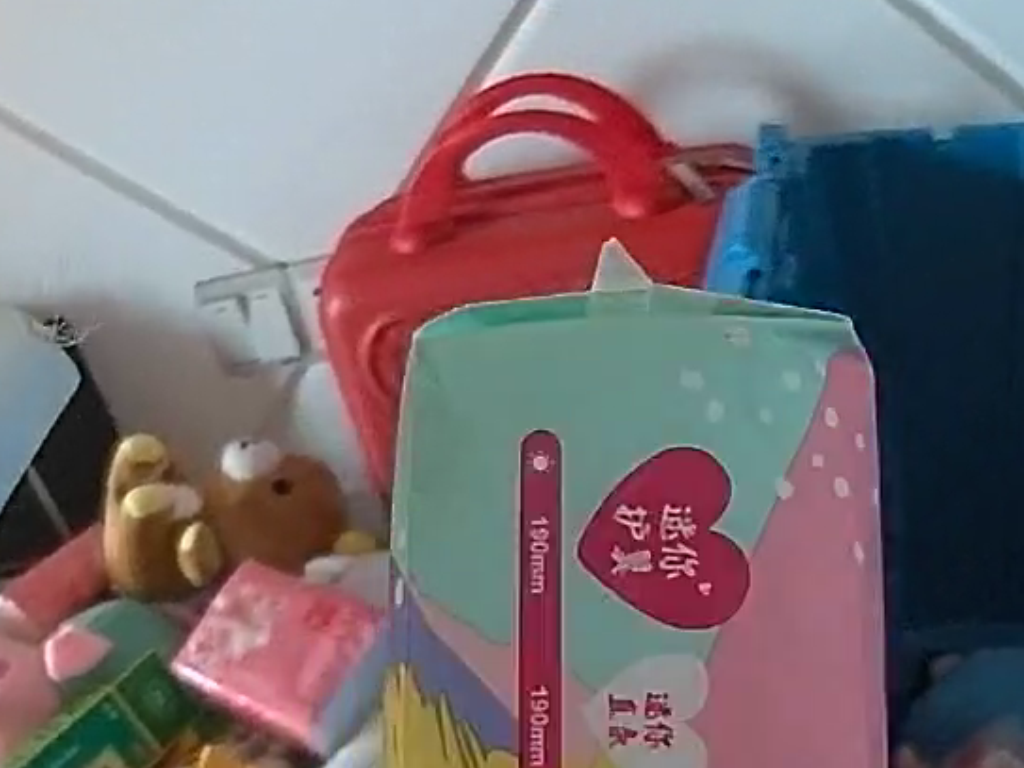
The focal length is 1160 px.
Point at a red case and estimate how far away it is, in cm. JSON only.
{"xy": [447, 244], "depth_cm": 58.5}
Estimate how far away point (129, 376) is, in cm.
76.8
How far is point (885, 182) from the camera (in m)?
0.463
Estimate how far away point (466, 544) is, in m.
0.100
